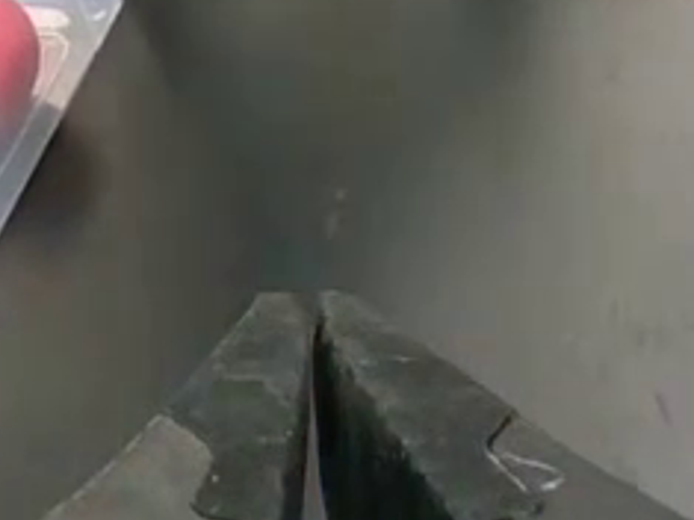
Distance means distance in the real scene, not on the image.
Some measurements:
The distance from point <642, 438> to point <208, 282> is 14.3 cm.
The camera sees point <488, 110> at a depth of 35.7 cm.
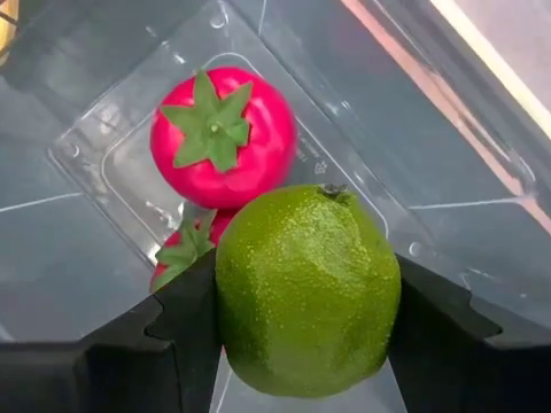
The distance from point <63, 133> to point <4, 305> is 11.1 cm.
The camera sees point <63, 133> at a depth of 22.0 cm.
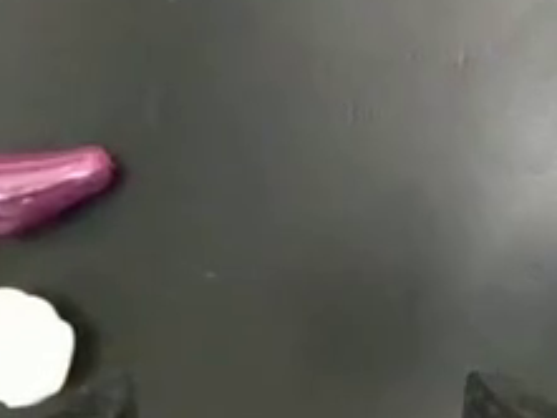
The distance from point <525, 248> to point <79, 263> is 13.7 cm.
The camera sees point <525, 248> at a depth of 23.6 cm.
